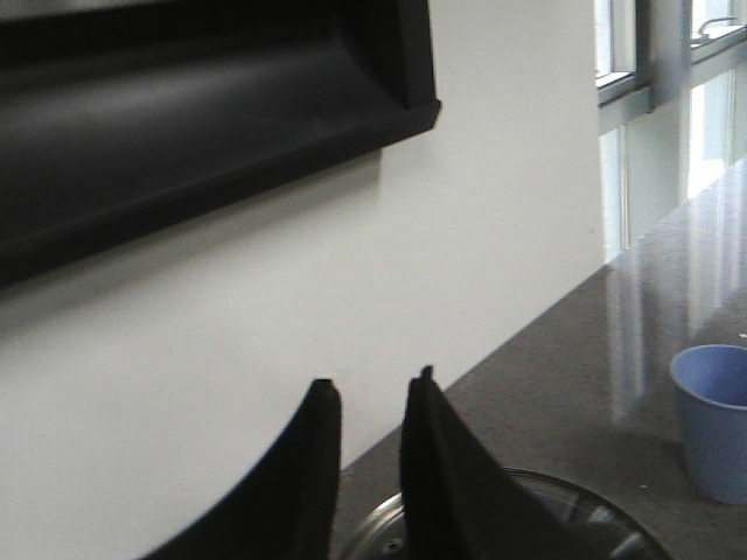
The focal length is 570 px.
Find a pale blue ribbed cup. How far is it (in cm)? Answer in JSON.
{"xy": [709, 373], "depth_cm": 46.5}
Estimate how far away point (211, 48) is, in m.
0.39
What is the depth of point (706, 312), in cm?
68.6
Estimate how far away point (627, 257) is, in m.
0.85
